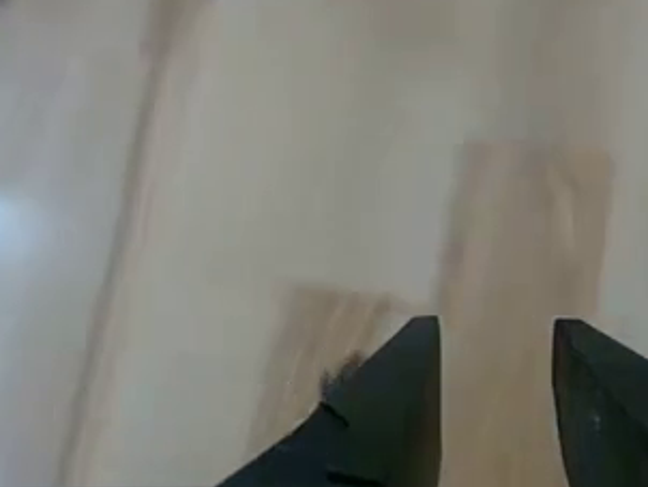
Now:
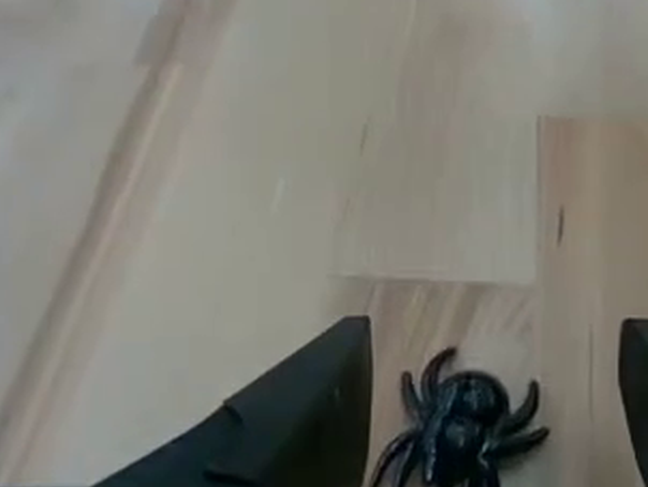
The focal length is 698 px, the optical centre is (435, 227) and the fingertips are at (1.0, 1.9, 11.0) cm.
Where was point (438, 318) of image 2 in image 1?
[355, 324]
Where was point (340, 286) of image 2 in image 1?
[290, 291]
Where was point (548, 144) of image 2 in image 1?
[462, 167]
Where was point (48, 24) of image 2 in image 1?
[70, 0]
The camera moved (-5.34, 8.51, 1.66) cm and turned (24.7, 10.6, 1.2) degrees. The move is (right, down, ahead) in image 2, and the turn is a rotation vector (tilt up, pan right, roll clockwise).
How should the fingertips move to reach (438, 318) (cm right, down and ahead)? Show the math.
In image 1: (355, 324)
Lens distortion: small
Without the rotation = (355, 324) rotated by (-24.7, -10.6, -1.2) degrees = (196, 692)
Shift in y = 692 - 318 = 374 px
Pixels from centre = 692 - 227 = 465 px
Depth = (focal length · move down - pixels from centre · move ahead) / shift = (698 · 8.51 - 465 · 1.66) / 374 = (5939.98 - 771.9) / 374 = 5168.08 / 374 = 13.8 cm
Right of the camera = (x - centre x) · depth / focal length = (438 - 435) · 13.8 / 698 = 0.1 cm
Down from the camera = (y - centre y) · depth / focal length = (318 - 227) · 13.8 / 698 = 1.8 cm
From the fingertips = (right, down, depth) - fingertips = (0.1, 1.8, 13.8) - (1.0, 1.9, 11.0) = (-0.9, -0.1, 2.8) cm
Would the fingertips close on that exact spot? no
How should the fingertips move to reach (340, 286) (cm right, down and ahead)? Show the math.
In image 1: (290, 291)
Lens distortion: small
Without the rotation = (290, 291) rotated by (-24.7, -10.6, -1.2) degrees = (116, 652)
Shift in y = 652 - 286 = 366 px
Pixels from centre = 652 - 227 = 425 px
Depth = (focal length · move down - pixels from centre · move ahead) / shift = (698 · 8.51 - 425 · 1.66) / 366 = (5939.98 - 705.5) / 366 = 5234.48 / 366 = 14.3 cm
Right of the camera = (x - centre x) · depth / focal length = (340 - 435) · 14.3 / 698 = -1.9 cm
Down from the camera = (y - centre y) · depth / focal length = (286 - 227) · 14.3 / 698 = 1.2 cm
From the fingertips = (right, down, depth) - fingertips = (-1.9, 1.2, 14.3) - (1.0, 1.9, 11.0) = (-2.9, -0.7, 3.3) cm
Would the fingertips close on that exact spot? no
